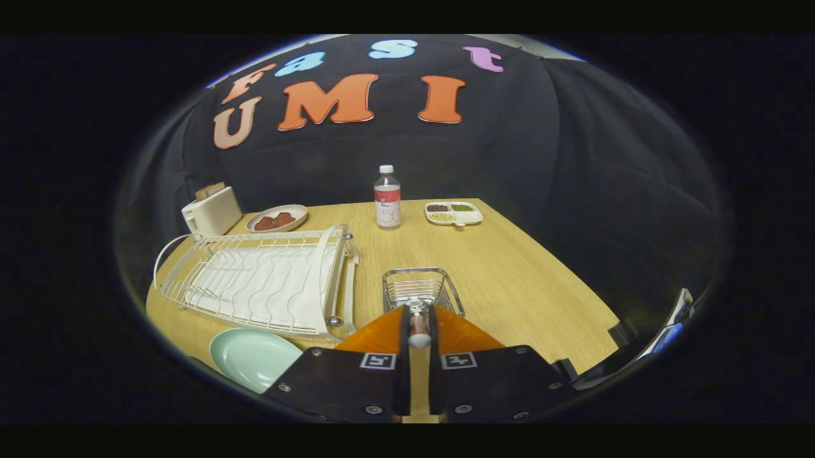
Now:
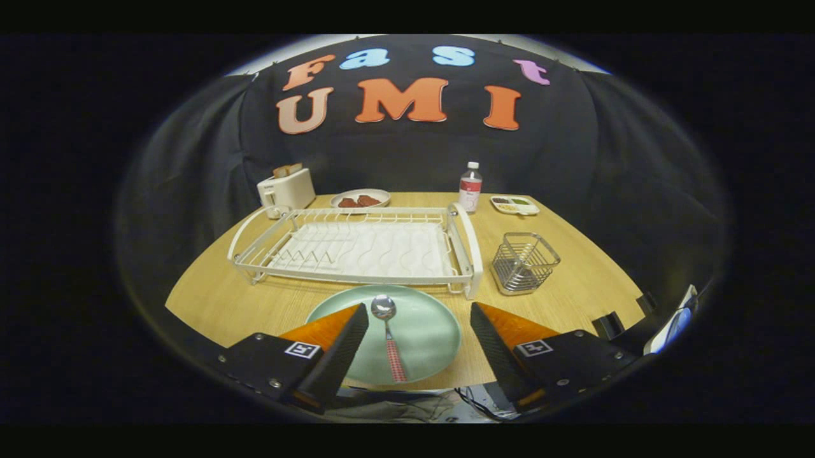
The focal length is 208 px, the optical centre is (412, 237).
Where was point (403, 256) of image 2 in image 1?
[290, 290]
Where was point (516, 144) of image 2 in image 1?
[459, 140]
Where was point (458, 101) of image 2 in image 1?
[390, 96]
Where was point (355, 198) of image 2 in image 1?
[274, 217]
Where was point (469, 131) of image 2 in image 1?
[402, 129]
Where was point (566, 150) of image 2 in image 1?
[523, 144]
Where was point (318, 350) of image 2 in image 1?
on the gripper
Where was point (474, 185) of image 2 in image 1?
[389, 194]
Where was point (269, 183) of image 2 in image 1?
[190, 208]
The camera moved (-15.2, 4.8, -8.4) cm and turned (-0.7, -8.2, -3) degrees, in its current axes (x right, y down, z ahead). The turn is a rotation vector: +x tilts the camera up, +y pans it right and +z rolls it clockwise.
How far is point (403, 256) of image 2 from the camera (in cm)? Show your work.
Match in image 1: (290, 290)
Lens distortion: too large to triangulate
Depth ≈ 42.0 cm
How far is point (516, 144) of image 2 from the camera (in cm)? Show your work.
Match in image 1: (459, 140)
Lens distortion: too large to triangulate
Depth ≈ 70.9 cm
